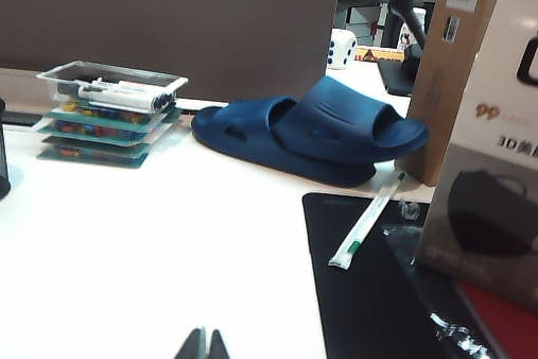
How far sideways must you move the gripper to be aligned with the mask box at pixel (x=505, y=218), in meters? -> That's 0.209 meters to the right.
Distance from the jaw tips to the mask box at pixel (x=505, y=218) along the approach axis, in meters? -> Something like 0.248 meters.
